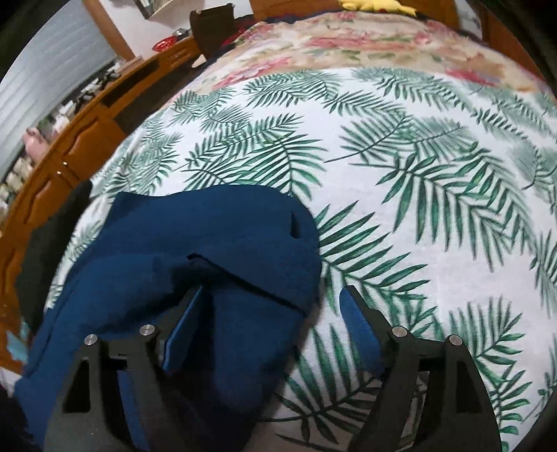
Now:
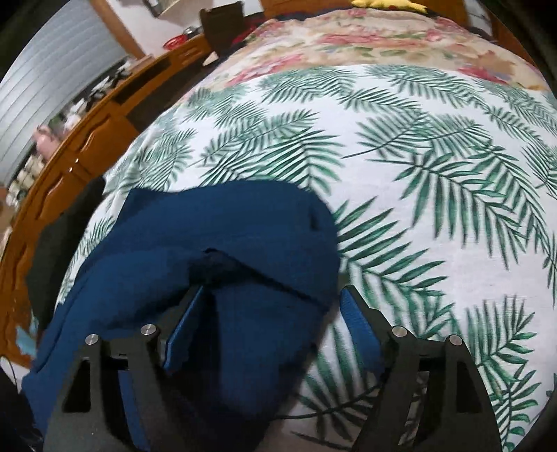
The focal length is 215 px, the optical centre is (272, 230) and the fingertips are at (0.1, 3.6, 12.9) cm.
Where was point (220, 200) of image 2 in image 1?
[204, 205]
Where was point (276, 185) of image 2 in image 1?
[259, 190]
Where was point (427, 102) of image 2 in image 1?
[412, 105]
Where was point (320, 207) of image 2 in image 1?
[302, 211]
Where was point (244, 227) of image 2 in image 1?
[225, 232]
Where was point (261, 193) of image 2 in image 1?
[244, 198]
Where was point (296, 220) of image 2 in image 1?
[277, 225]
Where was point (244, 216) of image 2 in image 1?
[225, 222]
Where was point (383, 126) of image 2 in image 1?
[367, 129]
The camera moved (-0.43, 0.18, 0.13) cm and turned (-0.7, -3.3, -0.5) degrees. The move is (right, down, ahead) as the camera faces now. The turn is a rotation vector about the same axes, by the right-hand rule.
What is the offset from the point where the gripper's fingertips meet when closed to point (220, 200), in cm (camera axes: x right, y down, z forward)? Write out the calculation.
In image 1: (204, 205)
Lens distortion: small
Corrected for the turn = (204, 205) rotated by (0.7, 3.3, 0.5) degrees = (218, 202)
Parallax in x = 218 − 220 = -2 px, too small to triangulate
Depth by eye ≈ 17.2 cm
Right of the camera ≈ -4.3 cm
Down from the camera ≈ -2.5 cm
From the fingertips = (right, down, depth) − fingertips = (-4.3, -2.5, 17.2) − (0.1, 3.6, 12.9) = (-4.4, -6.1, 4.3) cm
Between the fingers? no
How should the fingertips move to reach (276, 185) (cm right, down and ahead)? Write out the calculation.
In image 1: (259, 190)
Lens distortion: small
Corrected for the turn = (259, 190) rotated by (0.7, 3.3, 0.5) degrees = (272, 187)
Parallax in x = 272 − 276 = -4 px, too small to triangulate
Depth by eye ≈ 16.7 cm
Right of the camera = (x − centre x) × depth ÷ focal length = (276 − 272) × 16.7 ÷ 215 = 0.3 cm
Down from the camera = (y − centre y) × depth ÷ focal length = (185 − 230) × 16.7 ÷ 215 = -3.5 cm
From the fingertips = (right, down, depth) − fingertips = (0.3, -3.5, 16.7) − (0.1, 3.6, 12.9) = (0.2, -7.1, 3.8) cm
Between the fingers? no
